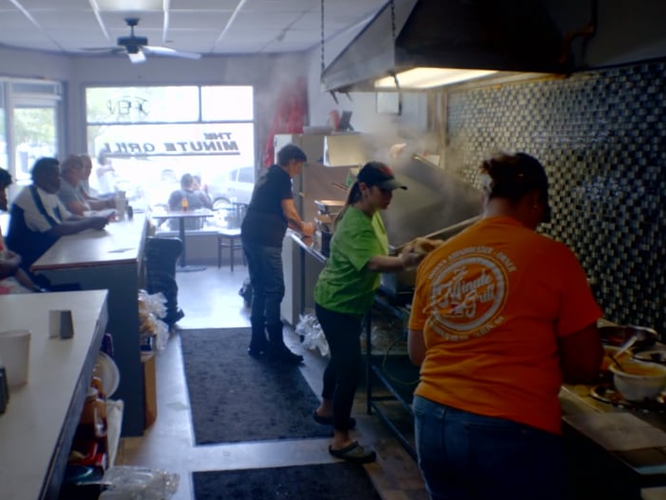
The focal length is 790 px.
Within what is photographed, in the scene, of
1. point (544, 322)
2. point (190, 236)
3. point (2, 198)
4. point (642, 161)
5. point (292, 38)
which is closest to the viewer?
point (544, 322)

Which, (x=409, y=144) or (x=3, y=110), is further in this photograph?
(x=3, y=110)

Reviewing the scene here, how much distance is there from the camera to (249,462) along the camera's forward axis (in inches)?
149

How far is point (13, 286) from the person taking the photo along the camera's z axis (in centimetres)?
361

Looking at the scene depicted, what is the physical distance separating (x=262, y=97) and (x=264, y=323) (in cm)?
505

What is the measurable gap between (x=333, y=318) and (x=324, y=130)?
12.5ft

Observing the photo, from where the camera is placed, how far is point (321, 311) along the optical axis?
3.58 metres

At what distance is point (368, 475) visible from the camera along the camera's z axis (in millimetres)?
3644

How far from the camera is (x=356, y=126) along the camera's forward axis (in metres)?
7.35

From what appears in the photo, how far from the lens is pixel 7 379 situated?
1.92 metres

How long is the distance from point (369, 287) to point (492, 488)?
169cm

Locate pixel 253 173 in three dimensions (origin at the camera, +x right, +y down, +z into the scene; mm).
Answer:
(-1037, -996, 10212)

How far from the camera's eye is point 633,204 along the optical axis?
284cm

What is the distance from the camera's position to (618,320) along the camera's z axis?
9.91ft

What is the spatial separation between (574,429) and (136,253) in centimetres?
269

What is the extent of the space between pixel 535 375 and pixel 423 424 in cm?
31

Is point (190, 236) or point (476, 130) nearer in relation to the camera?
point (476, 130)

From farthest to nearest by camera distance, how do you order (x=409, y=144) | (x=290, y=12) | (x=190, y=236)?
(x=190, y=236), (x=290, y=12), (x=409, y=144)

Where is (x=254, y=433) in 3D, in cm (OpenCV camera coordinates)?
(-42, 97, 415)

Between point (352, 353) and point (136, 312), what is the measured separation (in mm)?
1195

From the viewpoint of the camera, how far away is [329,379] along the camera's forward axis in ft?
13.1

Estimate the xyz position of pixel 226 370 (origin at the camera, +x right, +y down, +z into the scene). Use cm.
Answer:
(-73, 81, 531)

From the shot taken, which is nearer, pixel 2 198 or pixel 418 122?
pixel 2 198
